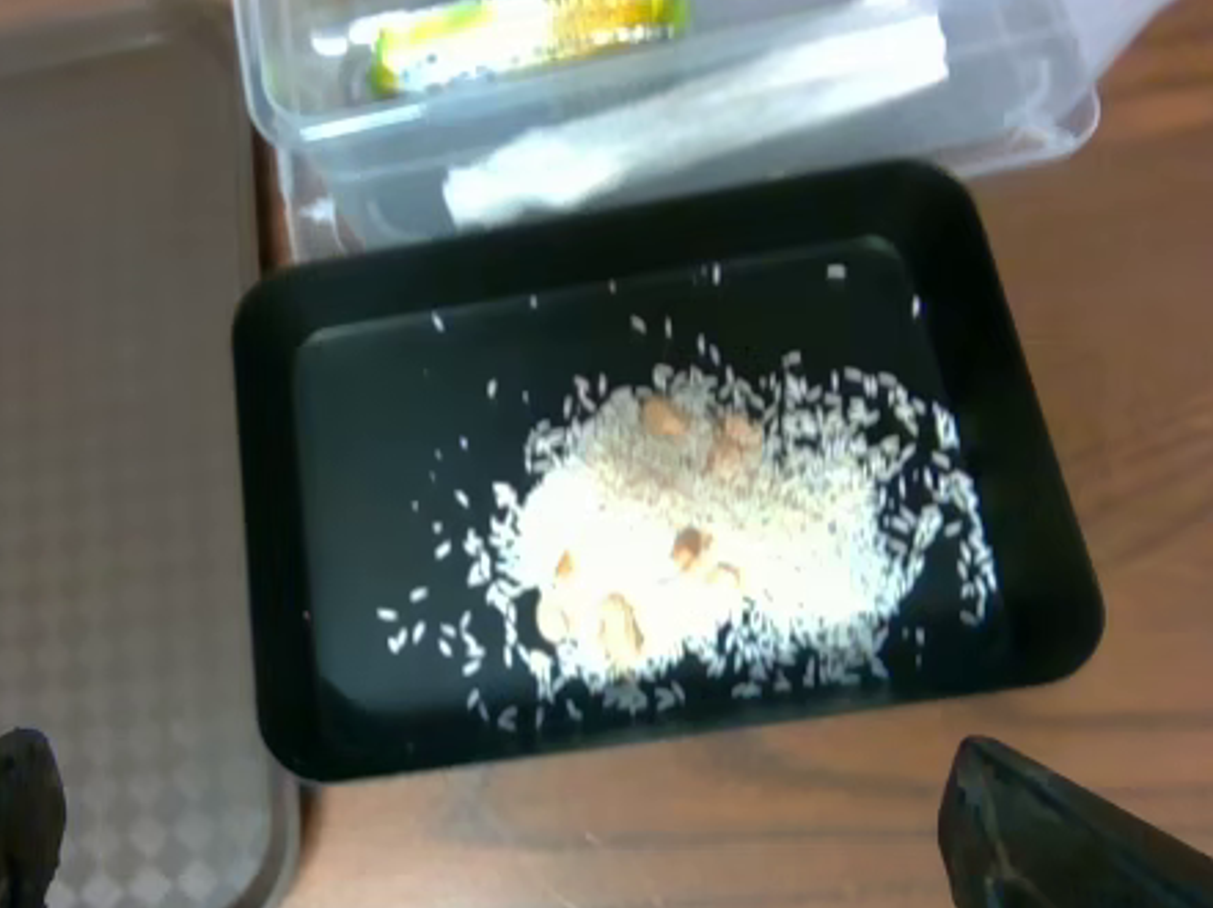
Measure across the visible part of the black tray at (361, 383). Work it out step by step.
Actual size ≈ 27.1 cm
Opposite edges: (248, 528), (1037, 413)
Size in pixels = √((1037 − 248)² + (528 − 413)²) = 797 px
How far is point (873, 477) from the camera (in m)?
0.327
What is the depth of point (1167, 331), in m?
0.331
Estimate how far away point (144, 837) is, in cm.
32.5
